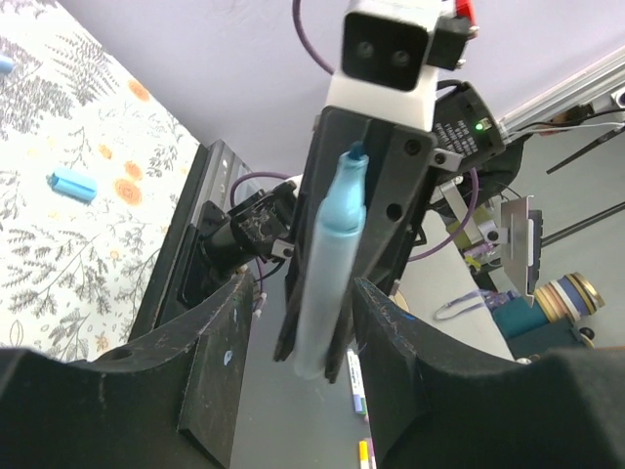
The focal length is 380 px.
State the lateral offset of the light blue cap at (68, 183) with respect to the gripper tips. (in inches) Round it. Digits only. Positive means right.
-9
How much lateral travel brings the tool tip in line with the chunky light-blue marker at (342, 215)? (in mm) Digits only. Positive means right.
+13
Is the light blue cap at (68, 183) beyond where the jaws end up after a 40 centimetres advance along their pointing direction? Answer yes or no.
No.
